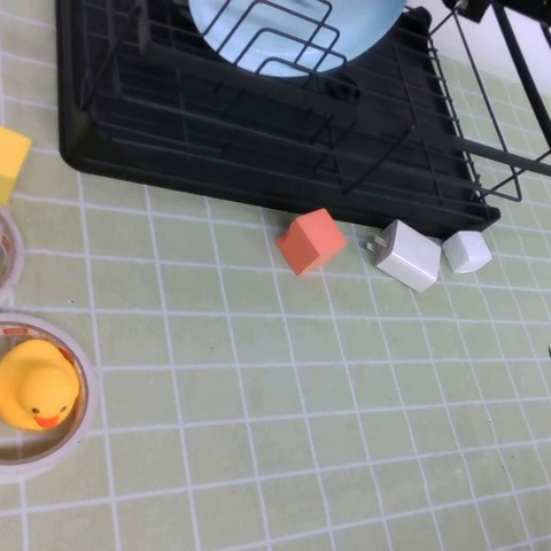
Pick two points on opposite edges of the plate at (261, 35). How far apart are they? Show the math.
Actual size ~ 15.5 cm
Edges: (204, 38), (380, 38)
Size in the image = 380 - 204 = 176 px
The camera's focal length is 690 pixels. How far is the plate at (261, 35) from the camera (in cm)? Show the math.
Distance from the camera = focal length * actual size / size in the image = 690 * 15.5 / 176 = 60.8 cm
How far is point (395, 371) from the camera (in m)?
0.581
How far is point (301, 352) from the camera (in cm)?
53.2
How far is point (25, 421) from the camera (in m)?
0.380
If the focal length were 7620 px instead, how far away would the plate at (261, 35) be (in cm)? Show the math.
Distance from the camera = focal length * actual size / size in the image = 7620 * 15.5 / 176 = 671.1 cm
